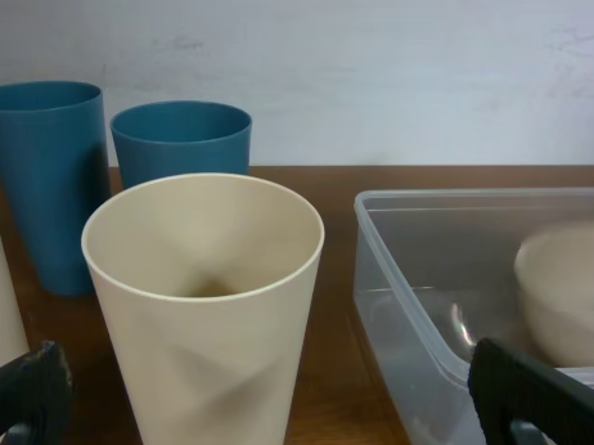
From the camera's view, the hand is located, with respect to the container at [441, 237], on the left.
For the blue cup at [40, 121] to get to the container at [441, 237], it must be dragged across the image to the right.
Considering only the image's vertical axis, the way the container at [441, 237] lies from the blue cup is down.
